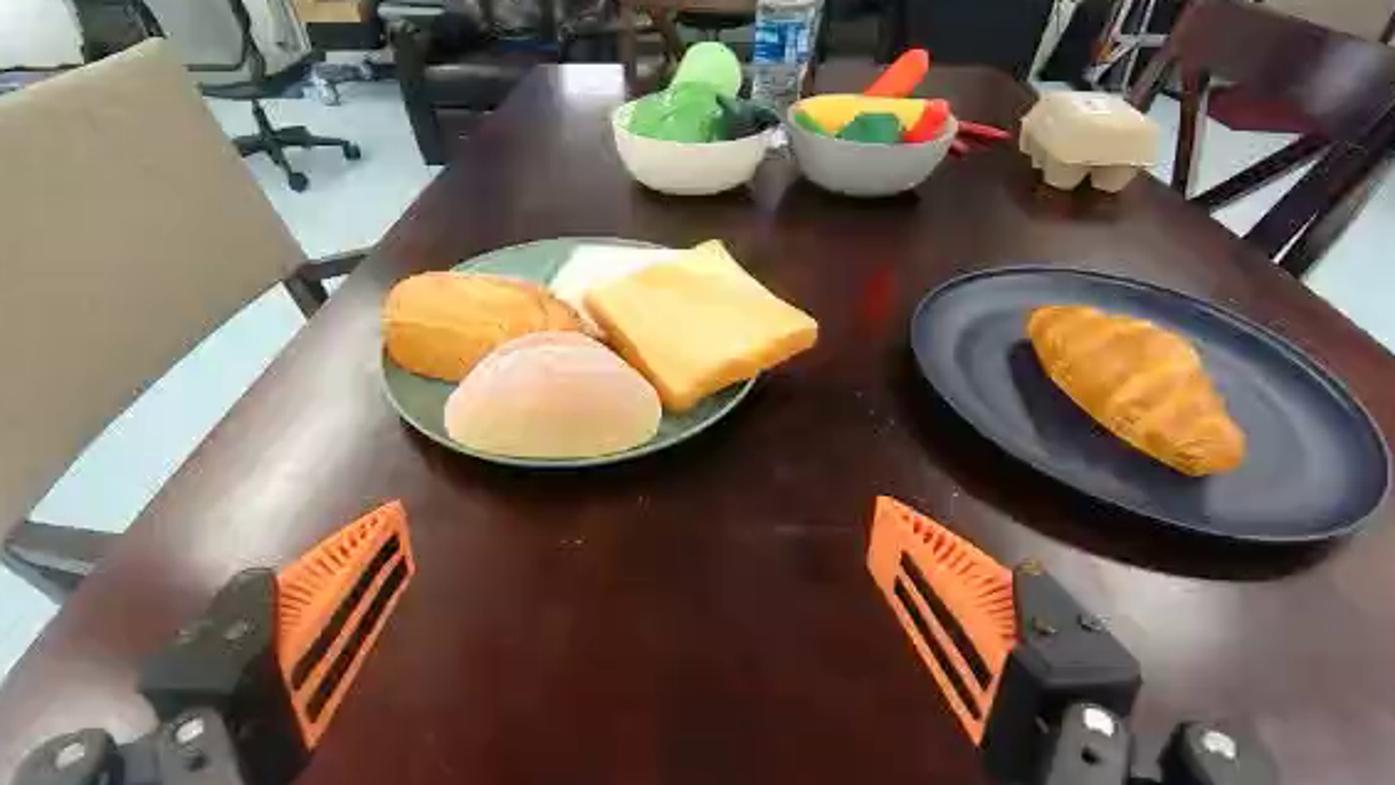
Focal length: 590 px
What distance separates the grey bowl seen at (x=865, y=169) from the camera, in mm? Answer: 561 mm
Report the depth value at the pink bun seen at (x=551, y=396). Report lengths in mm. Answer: 289 mm
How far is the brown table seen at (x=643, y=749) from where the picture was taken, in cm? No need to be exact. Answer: 22 cm
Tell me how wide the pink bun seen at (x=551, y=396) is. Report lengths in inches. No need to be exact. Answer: 3 in
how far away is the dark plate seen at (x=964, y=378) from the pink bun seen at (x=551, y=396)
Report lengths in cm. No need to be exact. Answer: 27 cm
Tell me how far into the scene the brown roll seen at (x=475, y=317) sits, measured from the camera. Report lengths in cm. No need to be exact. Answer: 35 cm
